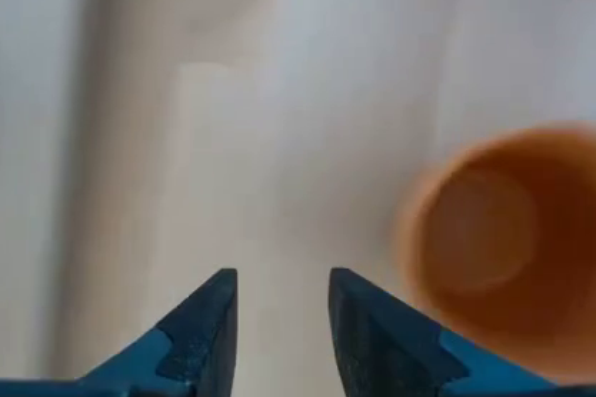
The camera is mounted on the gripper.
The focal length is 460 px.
forward reach from the jaw tips to the mug @ [543, 252] (cm) = 11.2
the mug @ [543, 252] side-to-side offset from the jaws (cm) = right by 14.2
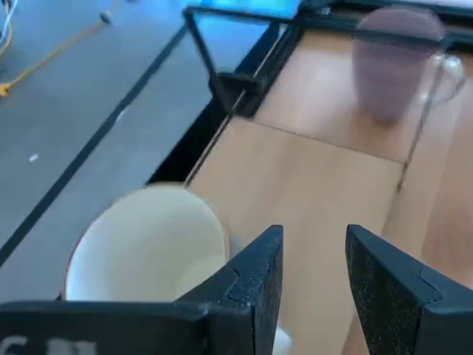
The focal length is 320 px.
forward reach from the jaw tips to the white mug @ [153, 258] (cm) = 5.2
the white mug @ [153, 258] side-to-side offset from the jaws (cm) = left by 8.2
